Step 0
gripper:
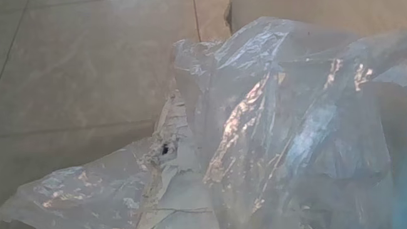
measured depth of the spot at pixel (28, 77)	46.0 inches
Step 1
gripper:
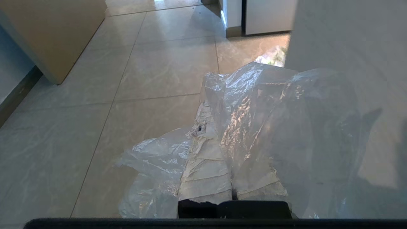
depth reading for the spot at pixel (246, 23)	54.7 inches
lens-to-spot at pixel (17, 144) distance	39.7 inches
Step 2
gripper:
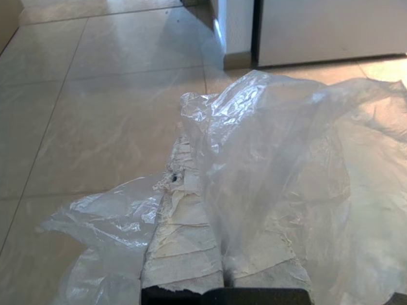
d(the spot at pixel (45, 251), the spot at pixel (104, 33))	47.4 inches
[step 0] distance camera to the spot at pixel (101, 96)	43.2 inches
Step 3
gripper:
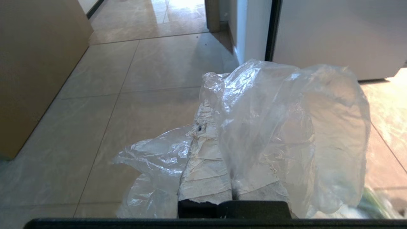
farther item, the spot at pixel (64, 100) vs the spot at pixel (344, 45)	the spot at pixel (64, 100)
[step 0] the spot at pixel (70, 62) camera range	47.4 inches
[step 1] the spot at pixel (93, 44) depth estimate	64.7 inches
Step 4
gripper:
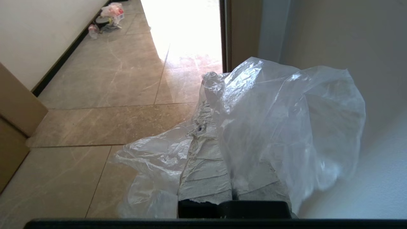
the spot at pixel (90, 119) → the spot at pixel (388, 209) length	46.2 inches
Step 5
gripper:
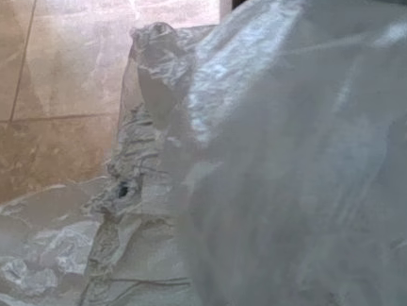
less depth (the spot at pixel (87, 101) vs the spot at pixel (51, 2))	the spot at pixel (87, 101)
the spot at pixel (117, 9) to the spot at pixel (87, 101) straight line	11.0 inches
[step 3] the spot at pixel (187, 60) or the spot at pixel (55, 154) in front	the spot at pixel (55, 154)
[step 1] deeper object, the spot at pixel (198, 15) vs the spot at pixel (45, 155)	the spot at pixel (198, 15)
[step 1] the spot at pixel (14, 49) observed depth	49.0 inches
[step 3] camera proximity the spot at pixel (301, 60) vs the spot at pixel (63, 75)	the spot at pixel (301, 60)
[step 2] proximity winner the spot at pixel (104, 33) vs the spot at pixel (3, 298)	the spot at pixel (3, 298)
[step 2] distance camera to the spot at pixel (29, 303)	28.3 inches
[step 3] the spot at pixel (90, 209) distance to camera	29.9 inches
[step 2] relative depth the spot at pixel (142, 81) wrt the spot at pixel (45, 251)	19.6 inches
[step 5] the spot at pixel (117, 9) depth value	50.4 inches
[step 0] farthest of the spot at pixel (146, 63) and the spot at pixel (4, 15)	the spot at pixel (4, 15)
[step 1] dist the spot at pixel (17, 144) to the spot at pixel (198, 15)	61.3 inches
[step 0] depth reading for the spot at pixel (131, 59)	47.1 inches
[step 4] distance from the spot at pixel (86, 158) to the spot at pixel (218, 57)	37.2 inches
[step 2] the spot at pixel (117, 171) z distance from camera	38.7 inches
